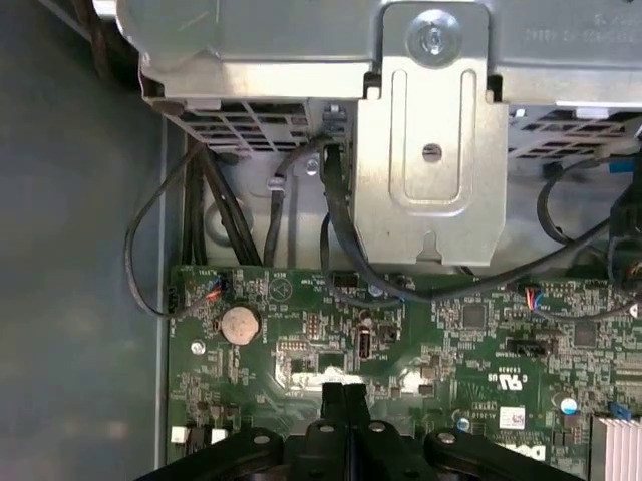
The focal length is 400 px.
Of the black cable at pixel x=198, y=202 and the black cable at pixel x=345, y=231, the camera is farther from the black cable at pixel x=198, y=202.
